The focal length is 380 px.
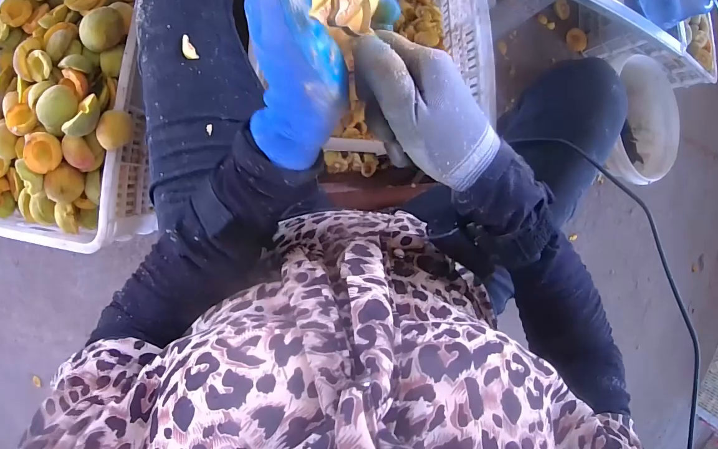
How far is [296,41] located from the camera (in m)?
0.178

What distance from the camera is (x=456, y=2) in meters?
0.549

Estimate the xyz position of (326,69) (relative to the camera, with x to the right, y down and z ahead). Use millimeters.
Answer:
(-16, -84, 198)

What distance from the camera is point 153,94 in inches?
13.41

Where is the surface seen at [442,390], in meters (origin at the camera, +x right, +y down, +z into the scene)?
(0.044, 0.081, 0.172)

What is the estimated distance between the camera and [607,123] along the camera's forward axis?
15.24 inches

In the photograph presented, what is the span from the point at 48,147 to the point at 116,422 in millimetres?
435

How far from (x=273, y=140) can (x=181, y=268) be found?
109 millimetres

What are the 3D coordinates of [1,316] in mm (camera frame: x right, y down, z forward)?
(-920, 301, 670)

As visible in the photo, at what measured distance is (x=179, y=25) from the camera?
0.315 m

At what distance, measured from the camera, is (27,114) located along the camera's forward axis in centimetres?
37.4

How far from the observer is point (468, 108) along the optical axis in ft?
0.744

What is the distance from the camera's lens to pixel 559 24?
80.2cm

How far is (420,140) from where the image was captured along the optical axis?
0.744 feet
